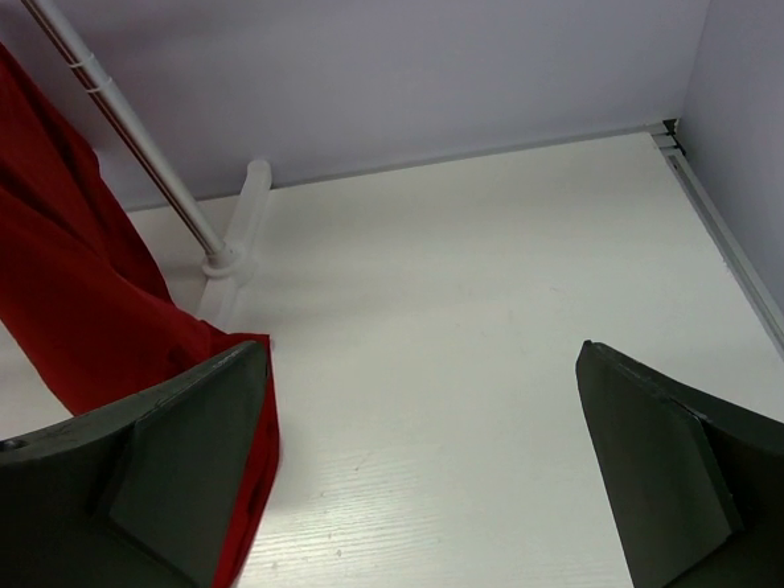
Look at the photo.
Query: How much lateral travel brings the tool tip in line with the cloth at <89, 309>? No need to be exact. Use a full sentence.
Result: Laterally, the cloth at <89, 309> lies away from the gripper tips by 22cm to the left.
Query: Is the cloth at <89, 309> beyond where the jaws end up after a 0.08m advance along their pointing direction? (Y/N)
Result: Y
